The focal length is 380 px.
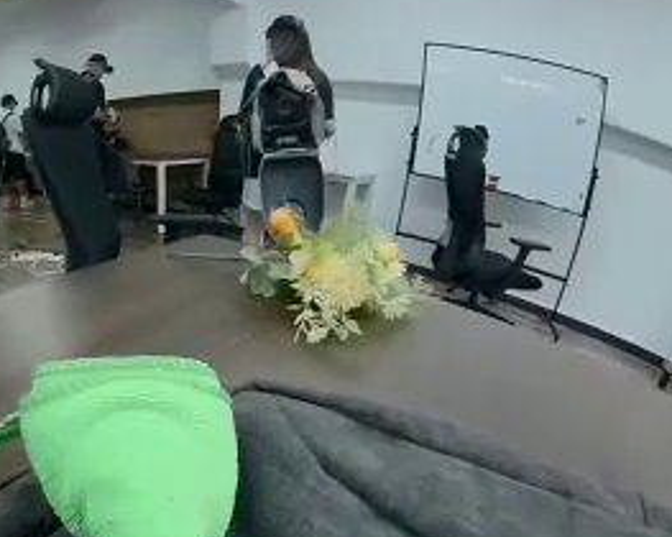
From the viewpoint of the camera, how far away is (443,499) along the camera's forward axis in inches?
5.85

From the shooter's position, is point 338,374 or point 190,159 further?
point 190,159

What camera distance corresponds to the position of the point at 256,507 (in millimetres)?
124

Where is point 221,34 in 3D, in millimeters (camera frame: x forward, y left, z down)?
(3274, 838, -2121)

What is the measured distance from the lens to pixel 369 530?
13.0 cm

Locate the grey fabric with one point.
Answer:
[565, 510]

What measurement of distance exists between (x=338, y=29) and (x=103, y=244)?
9.549ft

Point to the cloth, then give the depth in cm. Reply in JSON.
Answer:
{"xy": [129, 461], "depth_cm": 7.9}

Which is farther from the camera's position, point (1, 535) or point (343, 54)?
point (343, 54)

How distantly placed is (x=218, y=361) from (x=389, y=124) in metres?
3.299

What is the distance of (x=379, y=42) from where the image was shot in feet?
10.183

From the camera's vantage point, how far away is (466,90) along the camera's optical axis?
2.739m

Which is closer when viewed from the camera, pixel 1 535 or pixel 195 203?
pixel 1 535

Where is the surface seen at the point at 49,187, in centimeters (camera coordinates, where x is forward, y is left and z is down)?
(76.8, 65.5, -23.3)

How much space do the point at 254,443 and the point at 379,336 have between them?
0.290m

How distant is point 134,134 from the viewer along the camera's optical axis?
409.0 cm

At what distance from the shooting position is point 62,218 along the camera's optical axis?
32.28 inches

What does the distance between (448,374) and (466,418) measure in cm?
6.5

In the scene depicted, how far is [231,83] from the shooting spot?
11.624 ft
